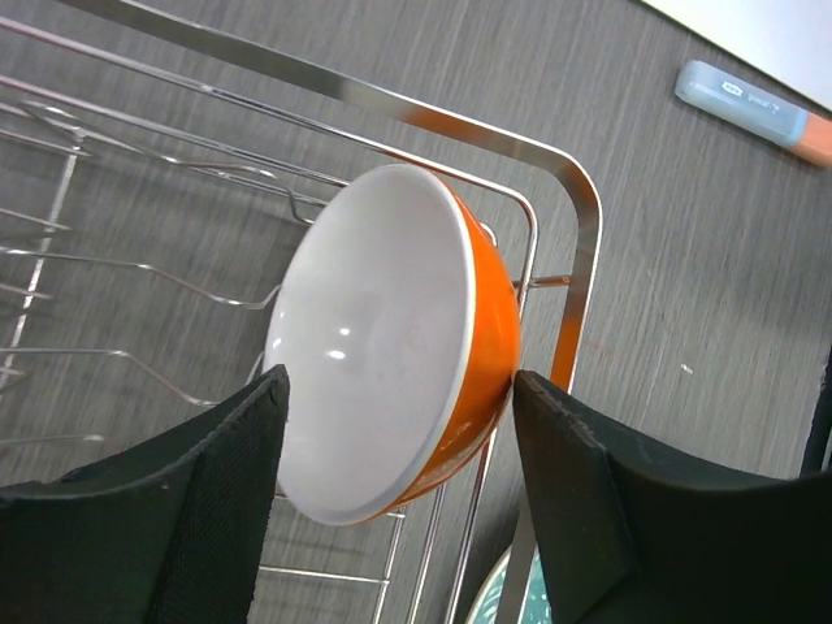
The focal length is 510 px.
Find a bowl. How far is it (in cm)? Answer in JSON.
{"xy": [394, 330], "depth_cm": 17.9}
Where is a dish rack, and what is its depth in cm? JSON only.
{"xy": [70, 122], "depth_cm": 23.0}
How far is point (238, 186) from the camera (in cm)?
24.4
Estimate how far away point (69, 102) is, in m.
0.228
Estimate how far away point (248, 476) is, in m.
0.107
